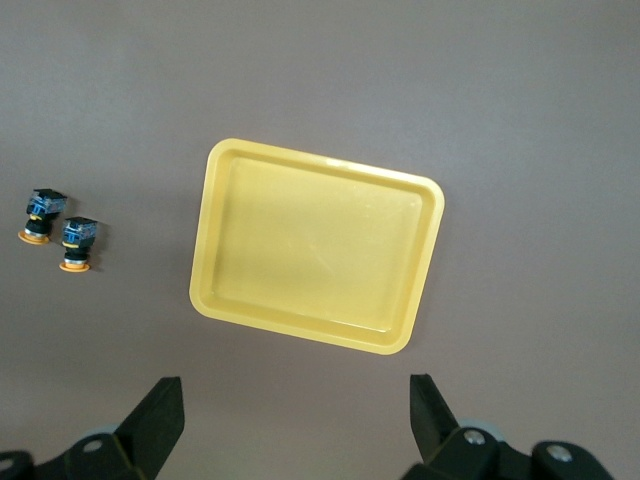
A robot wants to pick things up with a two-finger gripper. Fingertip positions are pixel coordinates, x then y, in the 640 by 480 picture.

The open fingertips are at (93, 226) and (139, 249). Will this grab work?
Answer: No

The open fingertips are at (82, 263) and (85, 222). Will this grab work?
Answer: No

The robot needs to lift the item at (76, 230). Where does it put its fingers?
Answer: [[59, 223], [106, 240]]

